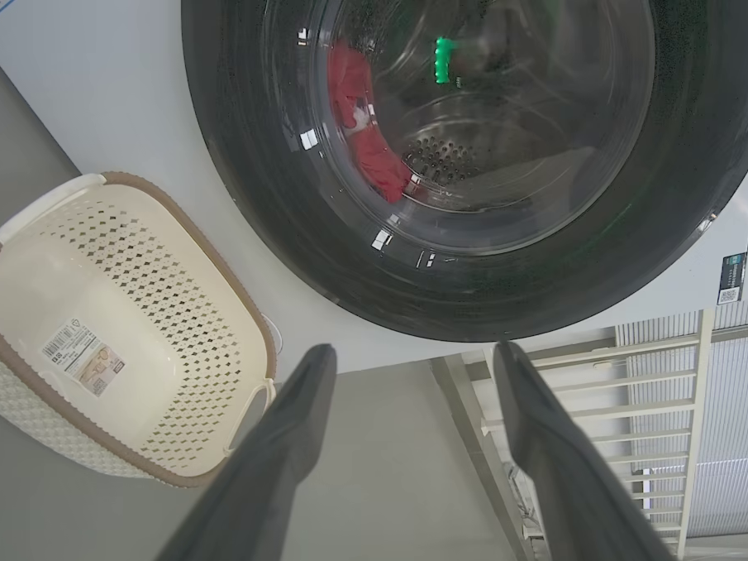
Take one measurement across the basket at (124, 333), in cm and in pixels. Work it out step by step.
Physical span ~ 25.1 cm
Endpoints: (28, 434), (209, 245)
Span in the image = sqrt((209 - 28)**2 + (434 - 245)**2) = 262 px
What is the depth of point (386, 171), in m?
0.466
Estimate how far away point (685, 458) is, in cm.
191.7
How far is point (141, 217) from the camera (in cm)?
43.7
